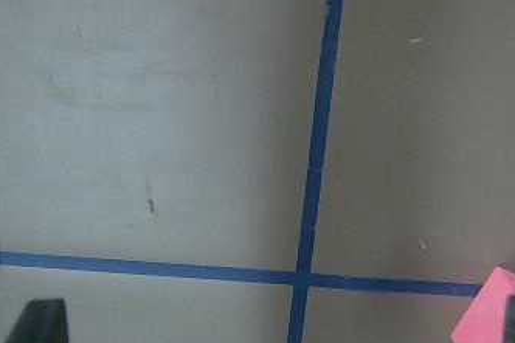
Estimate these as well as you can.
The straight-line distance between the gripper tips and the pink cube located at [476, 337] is 34.2 centimeters.
